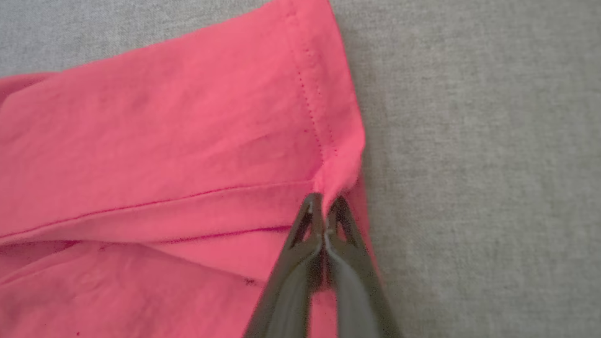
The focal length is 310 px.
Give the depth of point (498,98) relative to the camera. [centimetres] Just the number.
10.6

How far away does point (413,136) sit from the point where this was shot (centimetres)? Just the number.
11.0

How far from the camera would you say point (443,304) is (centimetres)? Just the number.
9.9

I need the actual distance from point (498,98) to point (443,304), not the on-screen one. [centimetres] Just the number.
7.5

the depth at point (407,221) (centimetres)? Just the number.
10.5

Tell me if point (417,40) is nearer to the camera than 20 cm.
Yes.

